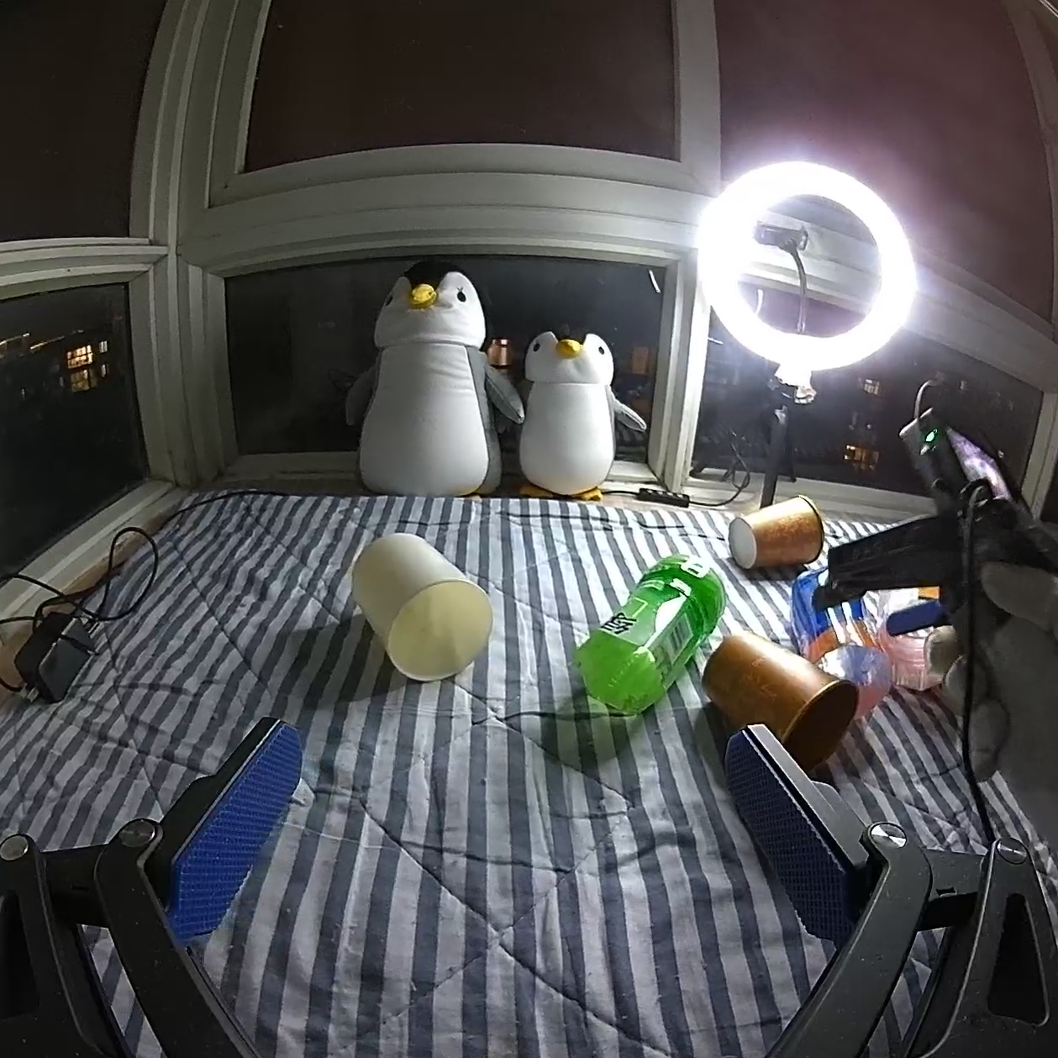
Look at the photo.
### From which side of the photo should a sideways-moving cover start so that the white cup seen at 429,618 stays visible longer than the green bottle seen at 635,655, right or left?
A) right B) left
A

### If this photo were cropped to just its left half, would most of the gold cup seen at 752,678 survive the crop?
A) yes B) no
B

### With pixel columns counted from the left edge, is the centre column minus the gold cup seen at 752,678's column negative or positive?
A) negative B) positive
A

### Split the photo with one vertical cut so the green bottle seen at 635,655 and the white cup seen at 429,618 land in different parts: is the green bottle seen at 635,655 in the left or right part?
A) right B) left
A

